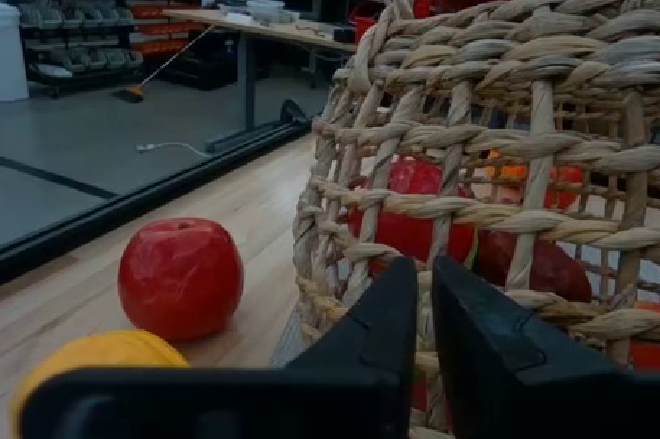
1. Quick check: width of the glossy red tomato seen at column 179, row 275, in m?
0.078 m
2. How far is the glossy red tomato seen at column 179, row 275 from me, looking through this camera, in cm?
29.6 cm
